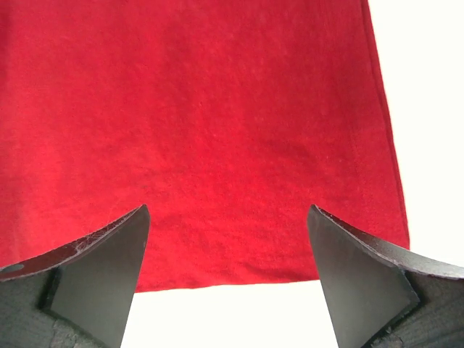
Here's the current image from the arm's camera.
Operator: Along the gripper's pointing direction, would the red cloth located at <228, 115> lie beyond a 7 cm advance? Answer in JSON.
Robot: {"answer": true}
